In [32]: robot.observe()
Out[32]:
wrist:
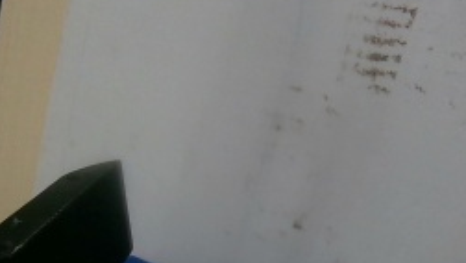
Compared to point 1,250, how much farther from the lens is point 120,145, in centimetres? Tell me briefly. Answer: 29.0 centimeters, approximately.
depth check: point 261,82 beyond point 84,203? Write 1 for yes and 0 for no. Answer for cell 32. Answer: 1
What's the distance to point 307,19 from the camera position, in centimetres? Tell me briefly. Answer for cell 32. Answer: 29.4 centimeters from the camera.
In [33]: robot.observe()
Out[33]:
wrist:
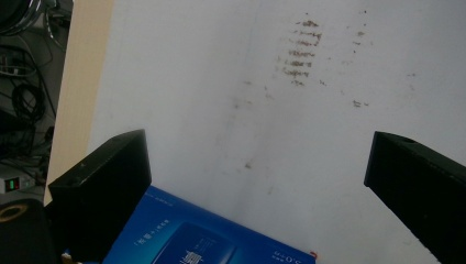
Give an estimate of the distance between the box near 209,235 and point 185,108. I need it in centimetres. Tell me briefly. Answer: My estimate is 16.0 centimeters.
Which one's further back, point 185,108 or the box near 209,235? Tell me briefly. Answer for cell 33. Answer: Point 185,108 is the more distant one.
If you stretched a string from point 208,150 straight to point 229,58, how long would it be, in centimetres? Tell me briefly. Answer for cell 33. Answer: The distance is about 11.9 centimeters.
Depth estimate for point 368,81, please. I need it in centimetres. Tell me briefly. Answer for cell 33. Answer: That's 25.7 centimeters.
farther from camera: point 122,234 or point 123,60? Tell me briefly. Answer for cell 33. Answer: The more distant is point 123,60.
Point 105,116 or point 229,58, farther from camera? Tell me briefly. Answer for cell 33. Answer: Point 105,116 is more distant.
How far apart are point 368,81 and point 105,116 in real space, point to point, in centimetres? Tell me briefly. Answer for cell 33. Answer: The distance is about 35.0 centimeters.
